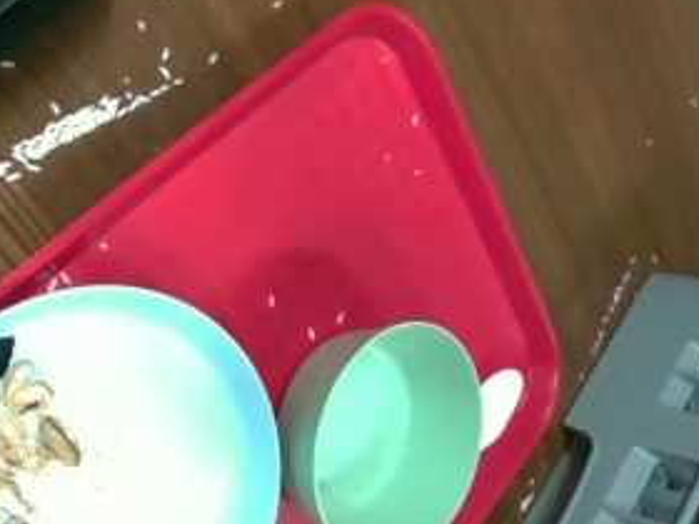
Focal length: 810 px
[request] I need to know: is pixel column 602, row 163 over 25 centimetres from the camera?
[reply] Yes.
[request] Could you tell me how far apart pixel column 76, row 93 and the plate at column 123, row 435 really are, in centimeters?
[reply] 14.3 centimetres.
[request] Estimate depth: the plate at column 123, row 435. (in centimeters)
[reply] 33.5 centimetres.
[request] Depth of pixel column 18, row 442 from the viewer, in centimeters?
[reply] 30.2 centimetres.
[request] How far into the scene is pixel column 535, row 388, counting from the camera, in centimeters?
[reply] 54.2 centimetres.
